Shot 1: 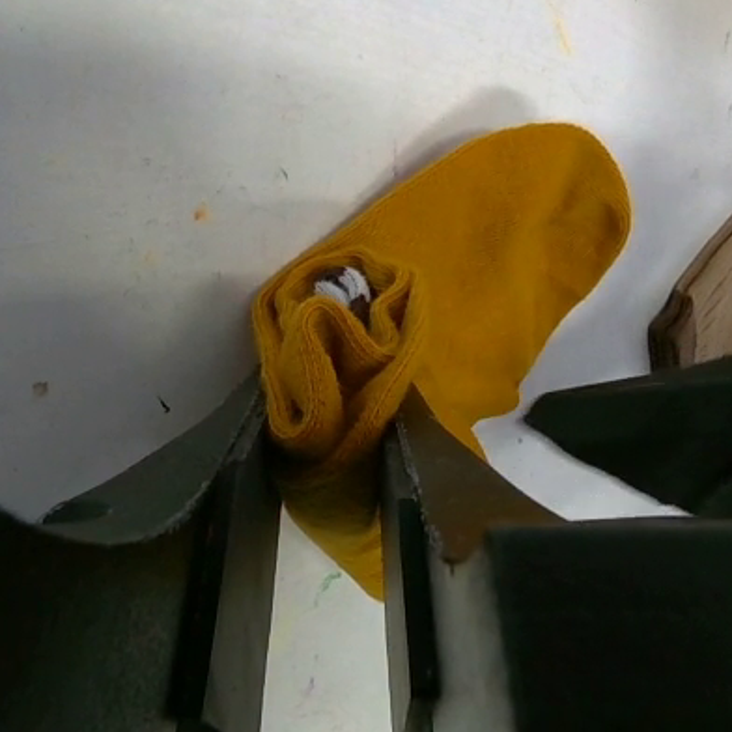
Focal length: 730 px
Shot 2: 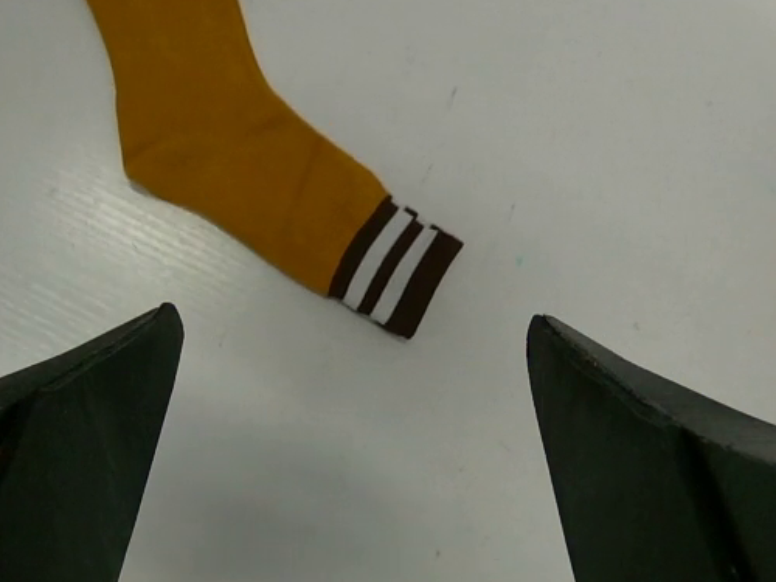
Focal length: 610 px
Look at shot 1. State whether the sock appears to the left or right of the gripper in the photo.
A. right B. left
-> A.
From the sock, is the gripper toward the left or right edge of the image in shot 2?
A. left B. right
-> B.
